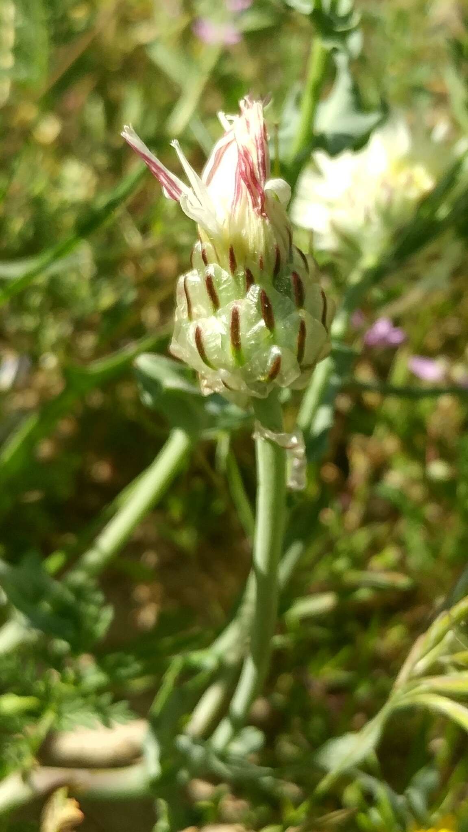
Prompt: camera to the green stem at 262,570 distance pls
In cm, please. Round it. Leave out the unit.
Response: 12

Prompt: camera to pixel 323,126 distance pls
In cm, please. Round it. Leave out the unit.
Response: 16

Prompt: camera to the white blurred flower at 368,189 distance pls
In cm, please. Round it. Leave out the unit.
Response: 16

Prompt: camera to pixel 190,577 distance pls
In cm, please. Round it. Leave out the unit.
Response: 21

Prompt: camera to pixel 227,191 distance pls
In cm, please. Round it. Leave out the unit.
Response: 10

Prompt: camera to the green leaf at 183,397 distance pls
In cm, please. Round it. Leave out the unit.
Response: 14

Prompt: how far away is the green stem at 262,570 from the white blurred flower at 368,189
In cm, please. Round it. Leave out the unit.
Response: 6

